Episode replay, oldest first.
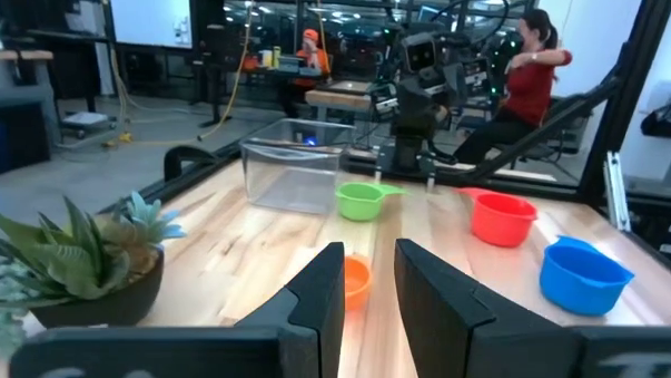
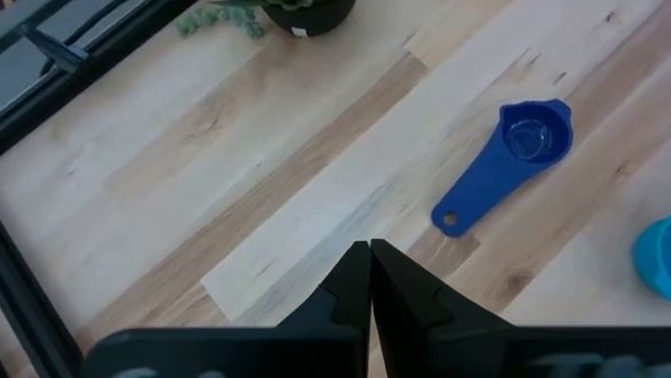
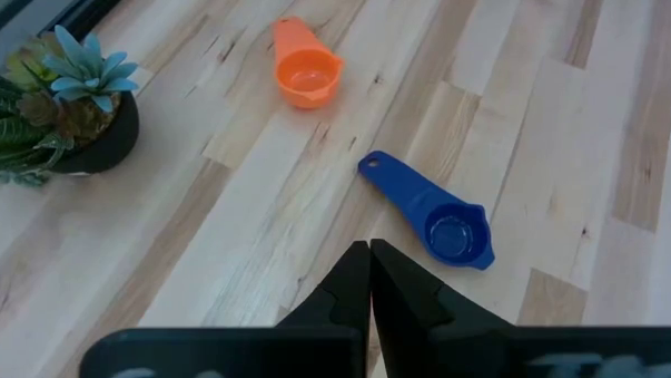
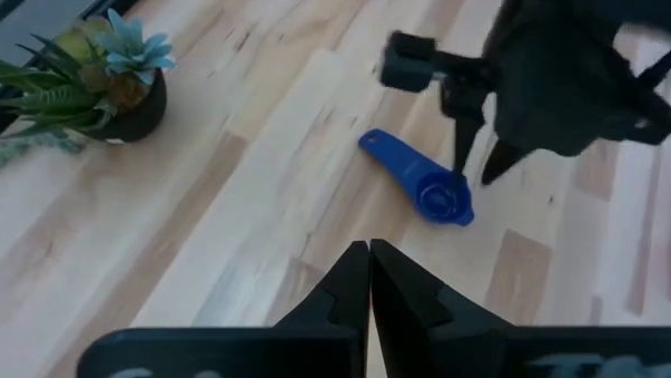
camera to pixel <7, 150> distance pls ~0.35 m
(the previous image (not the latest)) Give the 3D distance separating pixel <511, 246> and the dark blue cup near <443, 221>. ~0.06 m
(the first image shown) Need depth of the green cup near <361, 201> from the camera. ~0.54 m
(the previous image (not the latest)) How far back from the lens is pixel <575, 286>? ~0.29 m
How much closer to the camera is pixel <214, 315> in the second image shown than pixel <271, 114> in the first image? 4.38 m
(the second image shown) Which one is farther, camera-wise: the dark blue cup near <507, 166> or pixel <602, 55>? pixel <602, 55>
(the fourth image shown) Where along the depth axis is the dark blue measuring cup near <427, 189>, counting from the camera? ~0.35 m
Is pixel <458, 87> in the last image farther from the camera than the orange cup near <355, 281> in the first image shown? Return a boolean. false
